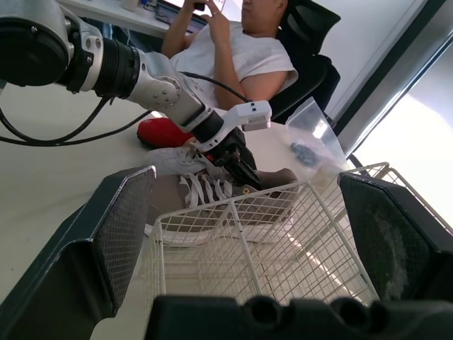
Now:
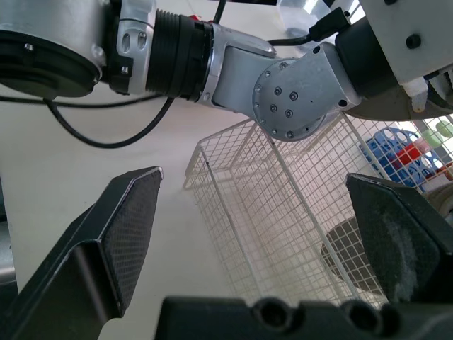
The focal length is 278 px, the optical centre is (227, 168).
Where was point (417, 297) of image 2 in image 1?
on the gripper
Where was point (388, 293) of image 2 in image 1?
on the gripper
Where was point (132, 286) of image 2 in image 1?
on the gripper
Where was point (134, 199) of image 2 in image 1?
on the gripper
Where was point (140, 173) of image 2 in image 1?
on the gripper
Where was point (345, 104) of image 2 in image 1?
moved
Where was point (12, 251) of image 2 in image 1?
out of view
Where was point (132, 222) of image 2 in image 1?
on the gripper
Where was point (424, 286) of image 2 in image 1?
on the gripper
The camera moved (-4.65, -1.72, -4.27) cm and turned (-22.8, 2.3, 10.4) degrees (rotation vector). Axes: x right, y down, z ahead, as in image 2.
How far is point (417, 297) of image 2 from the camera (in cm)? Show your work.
Match in image 1: it moves with the camera, so can't triangulate
Depth by eye ≈ 6.3 cm
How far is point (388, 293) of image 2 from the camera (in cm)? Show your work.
Match in image 1: it moves with the camera, so can't triangulate
Depth by eye ≈ 7.4 cm
